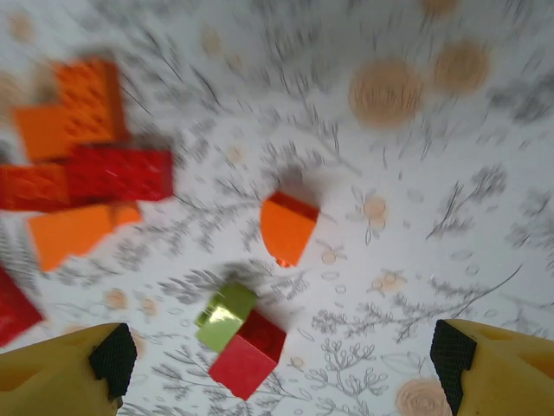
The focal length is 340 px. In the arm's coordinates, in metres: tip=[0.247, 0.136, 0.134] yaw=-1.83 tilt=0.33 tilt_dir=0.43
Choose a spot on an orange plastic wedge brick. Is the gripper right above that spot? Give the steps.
Orange plastic wedge brick: pixel (288, 230)
Spot straight below the gripper: (322, 228)
Error right in the image ≈ -0.016 m
Error up in the image ≈ 0.006 m
Image right, in the arm's axes = (cos(yaw), sin(yaw)) = (cos(-1.83), sin(-1.83)) = (-0.256, -0.967)
Image up, in the arm's axes = (-sin(yaw), cos(yaw)) = (0.967, -0.256)
Move = error right × image right + error up × image up = -0.016 × (-0.256, -0.967) + 0.006 × (0.967, -0.256) = (0.010, 0.014) m
Goal = tip + move = (0.247, 0.136) + (0.010, 0.014) = (0.257, 0.150) m
Distance to move = √(0.010² + 0.014²) = 0.017 m
Lined up (within 0.02 m)? 0.017 < 0.02, so yes
